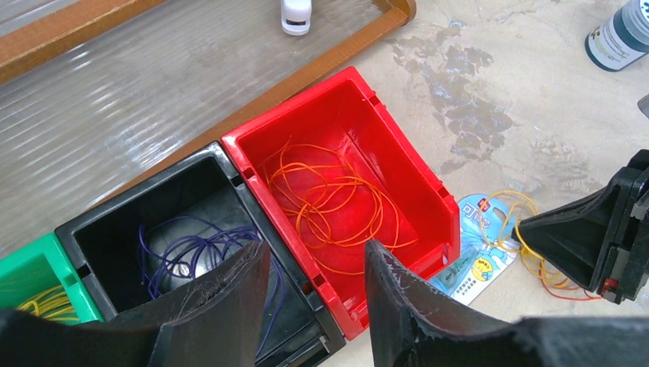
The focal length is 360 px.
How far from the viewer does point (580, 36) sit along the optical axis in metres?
0.459

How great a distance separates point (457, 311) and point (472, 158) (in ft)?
1.126

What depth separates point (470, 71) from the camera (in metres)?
0.417

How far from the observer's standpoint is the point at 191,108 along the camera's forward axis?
1.166 feet

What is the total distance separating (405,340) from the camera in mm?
68

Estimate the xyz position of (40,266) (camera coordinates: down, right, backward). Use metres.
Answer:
(0.056, -0.191, -0.242)

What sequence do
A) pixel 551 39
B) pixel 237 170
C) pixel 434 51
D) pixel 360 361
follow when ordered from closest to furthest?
pixel 237 170, pixel 360 361, pixel 434 51, pixel 551 39

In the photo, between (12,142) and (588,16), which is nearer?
(12,142)

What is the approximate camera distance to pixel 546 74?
433 millimetres

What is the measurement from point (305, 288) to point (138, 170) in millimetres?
201

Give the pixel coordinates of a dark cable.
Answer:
(189, 247)

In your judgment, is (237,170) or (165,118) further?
(165,118)

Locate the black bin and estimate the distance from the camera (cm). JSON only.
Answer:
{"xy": [85, 235], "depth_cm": 24.0}

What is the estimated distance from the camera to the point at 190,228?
0.315m

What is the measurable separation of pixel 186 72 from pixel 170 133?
0.068 meters

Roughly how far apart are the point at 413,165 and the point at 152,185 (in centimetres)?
18.8

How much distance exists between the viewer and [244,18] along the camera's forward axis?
1.283 feet

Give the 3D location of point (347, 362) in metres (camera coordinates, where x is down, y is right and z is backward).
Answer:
(0.158, 0.020, -0.311)

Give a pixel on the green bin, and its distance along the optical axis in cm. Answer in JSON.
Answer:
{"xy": [11, 276], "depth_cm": 23.1}

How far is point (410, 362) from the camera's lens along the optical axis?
6.3 cm

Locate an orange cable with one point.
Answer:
(334,197)
